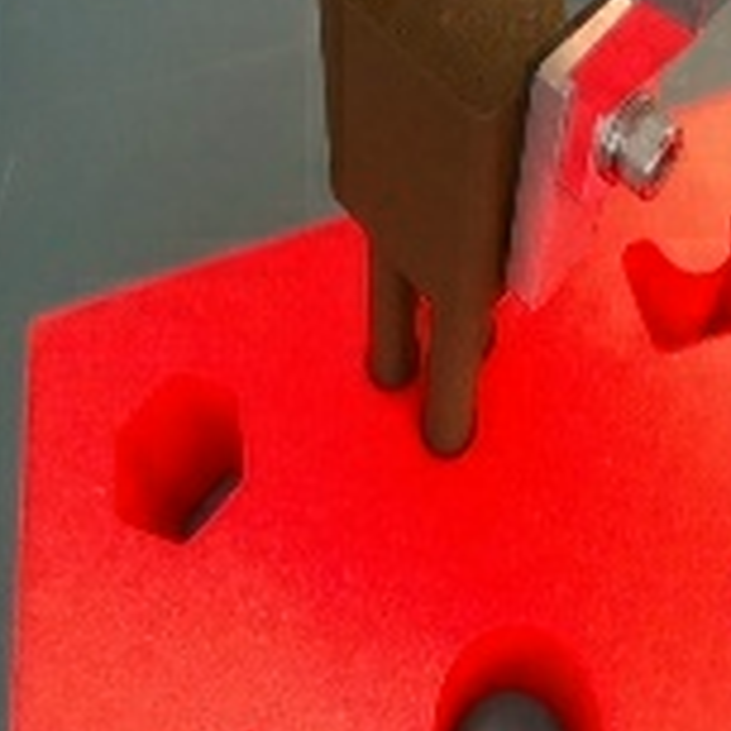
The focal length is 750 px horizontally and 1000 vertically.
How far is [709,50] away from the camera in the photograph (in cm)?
28.6

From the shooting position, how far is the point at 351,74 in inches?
4.98

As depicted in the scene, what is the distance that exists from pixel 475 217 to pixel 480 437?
0.072 meters

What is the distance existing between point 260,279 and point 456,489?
72mm

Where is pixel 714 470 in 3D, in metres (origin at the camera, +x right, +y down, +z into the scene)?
(0.082, 0.018, 0.171)

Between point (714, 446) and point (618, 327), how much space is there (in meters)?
0.032

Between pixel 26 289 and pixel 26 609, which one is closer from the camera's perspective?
pixel 26 609

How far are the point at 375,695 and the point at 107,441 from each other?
8.5 cm

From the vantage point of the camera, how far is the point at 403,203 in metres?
0.131

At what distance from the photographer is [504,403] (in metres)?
0.186

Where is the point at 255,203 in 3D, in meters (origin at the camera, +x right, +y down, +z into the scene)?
(-0.041, -0.047, 0.286)

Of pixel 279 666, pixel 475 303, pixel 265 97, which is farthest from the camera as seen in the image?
pixel 265 97

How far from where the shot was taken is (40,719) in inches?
6.77

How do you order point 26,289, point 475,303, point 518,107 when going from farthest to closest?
point 26,289
point 475,303
point 518,107

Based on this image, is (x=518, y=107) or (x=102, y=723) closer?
(x=518, y=107)

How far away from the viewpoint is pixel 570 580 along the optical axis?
16.7cm

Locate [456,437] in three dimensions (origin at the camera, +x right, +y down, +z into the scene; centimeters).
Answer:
(2.1, 1.2, 17.5)

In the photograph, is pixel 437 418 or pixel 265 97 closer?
pixel 437 418

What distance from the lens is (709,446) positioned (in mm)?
174

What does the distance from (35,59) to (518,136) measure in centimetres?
28.9

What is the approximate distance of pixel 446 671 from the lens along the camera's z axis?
0.164 m

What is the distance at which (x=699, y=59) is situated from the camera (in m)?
0.285

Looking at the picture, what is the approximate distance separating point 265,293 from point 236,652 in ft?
0.239
